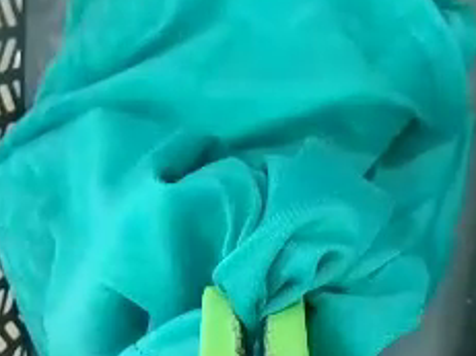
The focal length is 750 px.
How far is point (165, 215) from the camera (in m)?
0.168
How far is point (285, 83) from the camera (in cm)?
21.7
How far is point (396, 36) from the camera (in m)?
0.226
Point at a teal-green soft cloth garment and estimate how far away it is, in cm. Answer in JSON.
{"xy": [248, 124], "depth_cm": 21.0}
